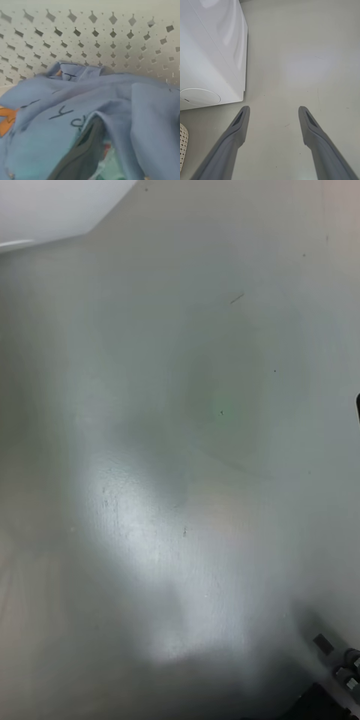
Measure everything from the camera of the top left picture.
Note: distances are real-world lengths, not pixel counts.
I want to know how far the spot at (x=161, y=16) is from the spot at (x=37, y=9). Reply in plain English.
The actual distance between the spot at (x=161, y=16) and the spot at (x=37, y=9) is close to 73 mm.
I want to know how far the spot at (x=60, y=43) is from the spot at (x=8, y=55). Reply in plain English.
The actual distance between the spot at (x=60, y=43) and the spot at (x=8, y=55) is close to 44 mm.
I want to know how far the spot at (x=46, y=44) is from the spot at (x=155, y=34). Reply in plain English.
The actual distance between the spot at (x=46, y=44) and the spot at (x=155, y=34) is close to 81 mm.
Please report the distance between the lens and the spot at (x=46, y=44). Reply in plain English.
The range from the camera to the spot at (x=46, y=44) is 152 mm.
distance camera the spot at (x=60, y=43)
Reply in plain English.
The spot at (x=60, y=43) is at a depth of 149 mm.
